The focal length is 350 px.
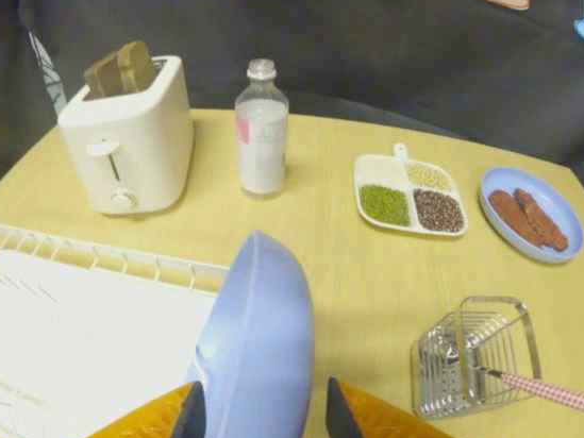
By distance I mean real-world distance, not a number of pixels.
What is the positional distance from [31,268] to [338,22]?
0.72 m

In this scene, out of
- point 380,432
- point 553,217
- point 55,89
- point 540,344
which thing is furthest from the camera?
point 55,89

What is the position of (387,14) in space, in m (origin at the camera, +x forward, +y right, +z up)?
(0.560, 0.193, 0.472)

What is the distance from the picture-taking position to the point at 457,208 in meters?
0.45

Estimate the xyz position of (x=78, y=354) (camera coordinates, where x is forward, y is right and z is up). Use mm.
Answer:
(271, -210, -148)

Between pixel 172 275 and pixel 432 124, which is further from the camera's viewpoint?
pixel 432 124

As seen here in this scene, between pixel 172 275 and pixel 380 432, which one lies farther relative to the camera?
pixel 172 275

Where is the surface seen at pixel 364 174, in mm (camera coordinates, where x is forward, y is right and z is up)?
(496, 105, 74)

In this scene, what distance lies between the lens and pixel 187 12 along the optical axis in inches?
23.07

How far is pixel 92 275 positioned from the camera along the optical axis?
1.114 ft

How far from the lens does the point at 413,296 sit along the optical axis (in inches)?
14.16

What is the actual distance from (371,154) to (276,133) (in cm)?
20.0

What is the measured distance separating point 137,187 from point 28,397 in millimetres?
306

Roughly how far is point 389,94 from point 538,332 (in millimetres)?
614

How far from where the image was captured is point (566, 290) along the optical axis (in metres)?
0.38

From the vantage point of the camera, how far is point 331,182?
1.632ft

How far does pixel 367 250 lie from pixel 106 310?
30.2 cm

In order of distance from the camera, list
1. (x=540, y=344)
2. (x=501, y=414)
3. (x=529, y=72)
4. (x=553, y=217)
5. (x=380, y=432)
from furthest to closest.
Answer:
(x=529, y=72), (x=553, y=217), (x=540, y=344), (x=501, y=414), (x=380, y=432)

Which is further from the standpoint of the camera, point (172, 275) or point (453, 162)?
point (453, 162)

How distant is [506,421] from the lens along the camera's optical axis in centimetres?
24.8

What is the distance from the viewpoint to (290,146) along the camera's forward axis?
0.57 meters

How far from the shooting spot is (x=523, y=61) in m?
0.54

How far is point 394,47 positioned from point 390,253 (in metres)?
0.52
